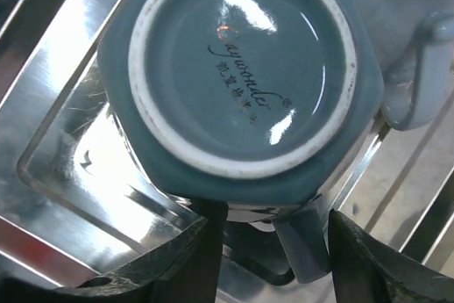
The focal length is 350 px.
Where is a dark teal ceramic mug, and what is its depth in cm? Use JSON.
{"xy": [240, 70], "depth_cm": 9.9}
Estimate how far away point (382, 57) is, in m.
0.141
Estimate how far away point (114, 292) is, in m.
0.062
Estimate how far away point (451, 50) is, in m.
0.127
